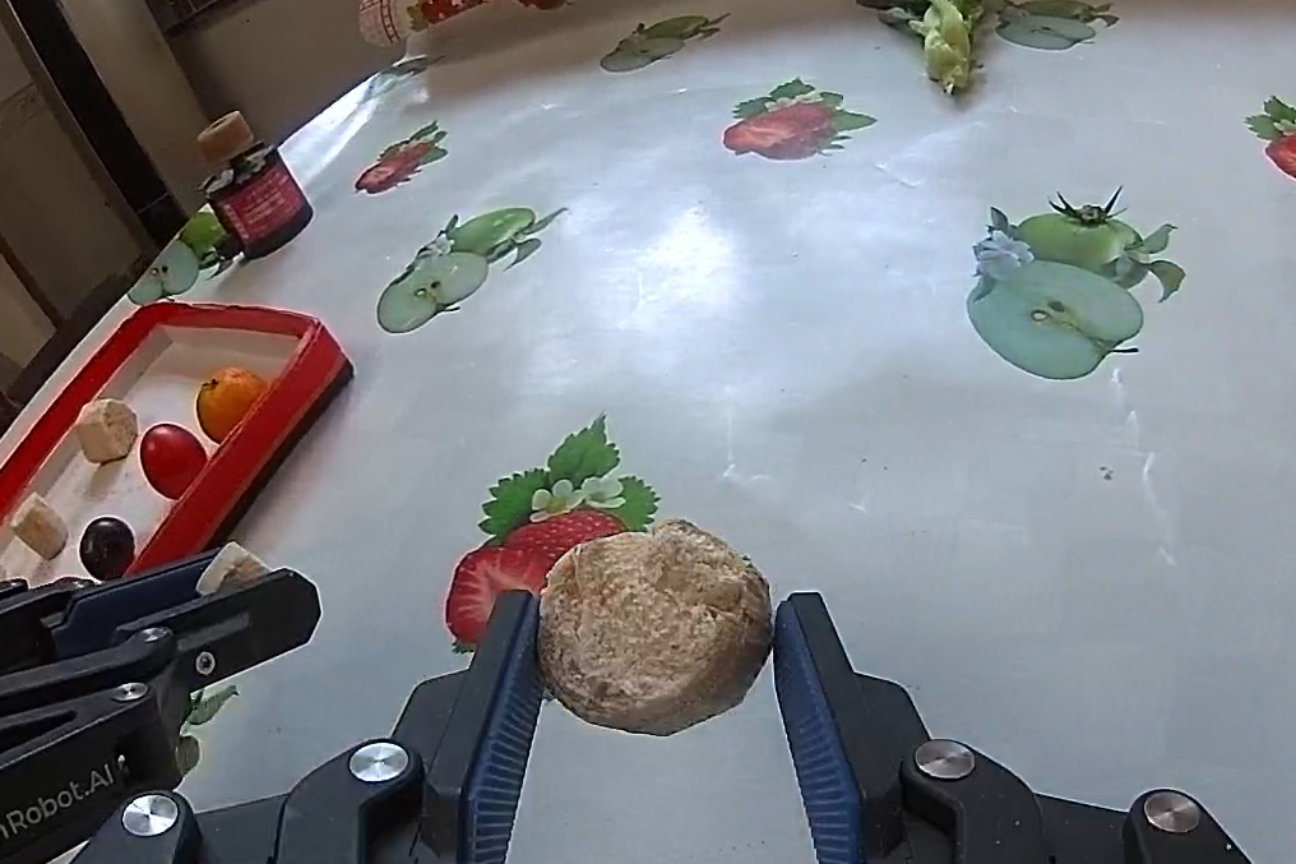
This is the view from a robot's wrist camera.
[request] narrower than 2.7 in, the round beige puck seen at (x=655, y=642)?
[reply] Yes.
[request] i need the depth for the round beige puck seen at (x=655, y=642)
Report lengths in inches. Round it.
[reply] 4 in.
